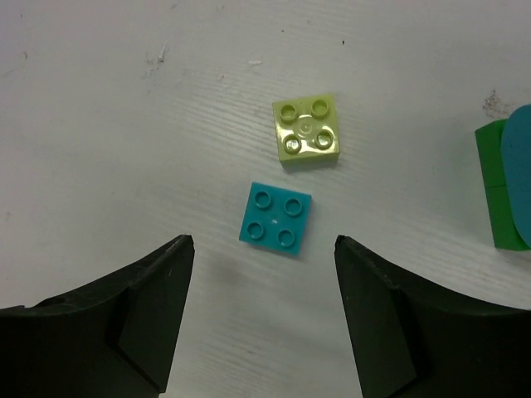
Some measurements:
The yellow-green lego near (307, 119) is on the left or the right of the end effector? -> right
The green lego near (508, 240) is on the left or the right of the end effector? -> right
What is the forward (approach-axis) distance from the jaw tips to the green lego near (508, 240)? -> 6 mm
From this vantage point, how far off is the cyan lego near (274, 224)? -> 165 mm
How far should the end effector advance along its axis to be level with the yellow-green lego near (307, 119)? -> 56 mm
